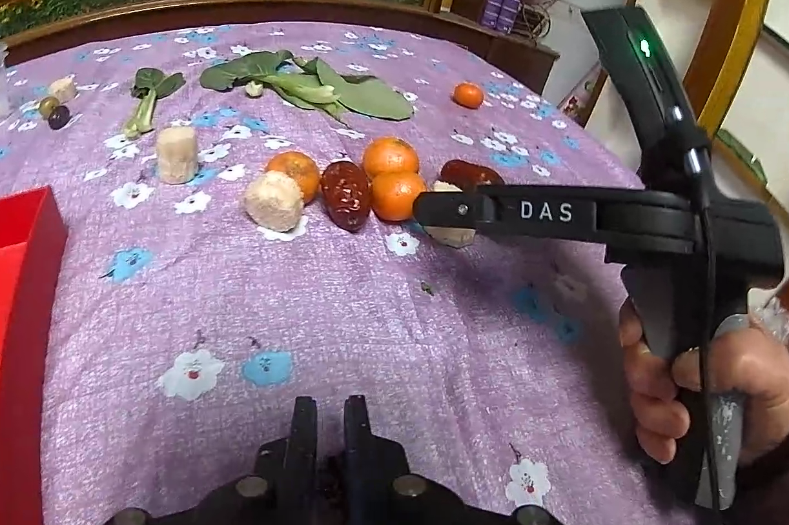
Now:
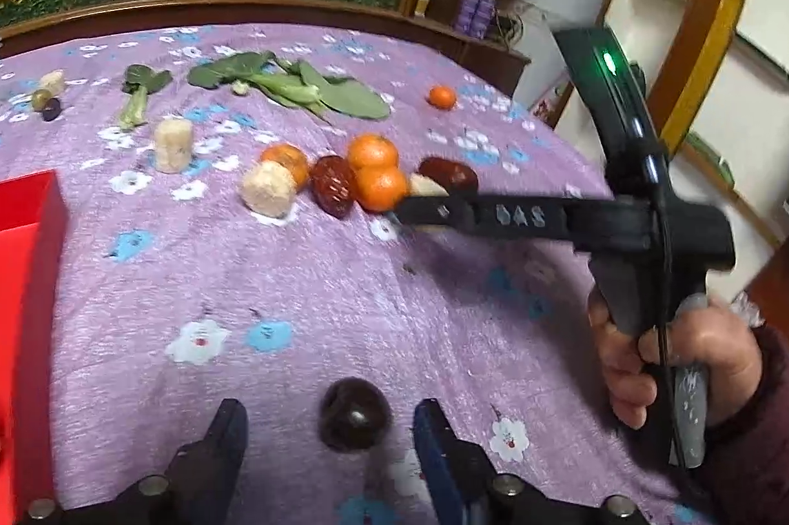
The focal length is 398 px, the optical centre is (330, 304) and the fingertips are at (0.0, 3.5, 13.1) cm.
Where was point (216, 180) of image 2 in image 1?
[221, 192]
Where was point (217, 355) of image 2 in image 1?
[210, 389]
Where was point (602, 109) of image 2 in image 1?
[638, 97]
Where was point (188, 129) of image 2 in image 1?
[190, 137]
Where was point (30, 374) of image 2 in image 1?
[14, 406]
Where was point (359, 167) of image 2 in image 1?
[376, 173]
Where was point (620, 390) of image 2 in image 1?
[649, 420]
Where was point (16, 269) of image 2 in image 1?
[4, 293]
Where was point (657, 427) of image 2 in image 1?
[686, 462]
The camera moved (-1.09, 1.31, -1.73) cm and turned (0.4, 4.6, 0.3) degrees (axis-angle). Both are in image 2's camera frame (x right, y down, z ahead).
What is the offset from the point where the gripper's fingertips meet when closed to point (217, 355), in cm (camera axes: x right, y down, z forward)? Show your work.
Match in image 1: (210, 389)
Lens distortion: small
Without the rotation = (210, 389) rotated by (-0.4, -4.6, -0.3) degrees = (174, 395)
Disparity in x = 174 − 217 = -43 px
Pixels from centre = 174 − 330 = -156 px
Depth = (focal length × move right − pixels from centre × move ahead) / disparity = (398 × (-1.09) − (-156) × (-1.73)) / (-43) = (-433.82 − 269.88) / (-43) = -703.7 / (-43) = 16.4 cm
Right of the camera = (x − centre x) × depth / focal length = (217 − 330) × 16.4 / 398 = -4.7 cm
Down from the camera = (y − centre y) × depth / focal length = (355 − 304) × 16.4 / 398 = 2.1 cm
Offset = (right, down, depth) − fingertips = (-4.7, 2.1, 16.4) − (0.0, 3.5, 13.1) = (-4.7, -1.4, 3.3) cm
If I closed now, would that point be between the fingertips? no
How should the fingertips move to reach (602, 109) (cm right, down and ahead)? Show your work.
Match in image 1: (638, 97)
Lens distortion: too large to triangulate
Depth by eye ≈ 11.9 cm
Right of the camera ≈ 11.1 cm
Down from the camera ≈ -7.9 cm
Offset = (right, down, depth) − fingertips = (11.1, -7.9, 11.9) − (0.0, 3.5, 13.1) = (11.1, -11.4, -1.2) cm
If I closed now, would that point be between the fingertips? no
